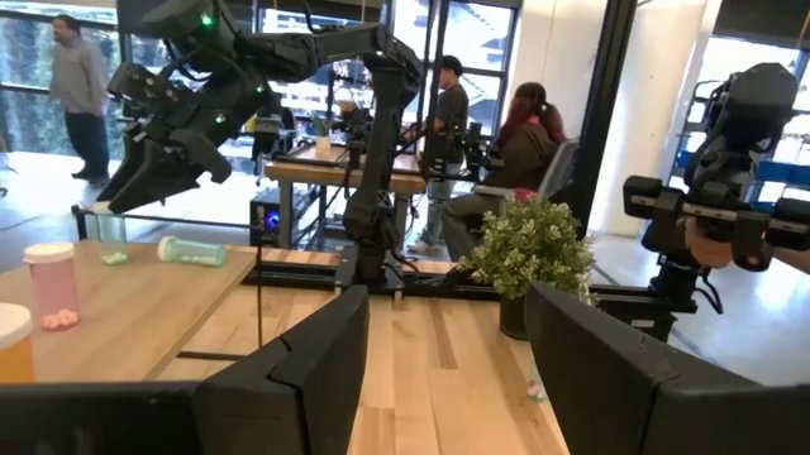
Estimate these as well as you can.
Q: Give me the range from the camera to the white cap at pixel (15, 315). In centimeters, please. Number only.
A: 20.1
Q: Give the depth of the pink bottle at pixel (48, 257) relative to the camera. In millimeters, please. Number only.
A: 287
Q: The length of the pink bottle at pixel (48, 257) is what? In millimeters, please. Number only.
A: 65
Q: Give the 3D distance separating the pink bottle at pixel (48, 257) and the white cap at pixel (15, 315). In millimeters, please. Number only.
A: 108
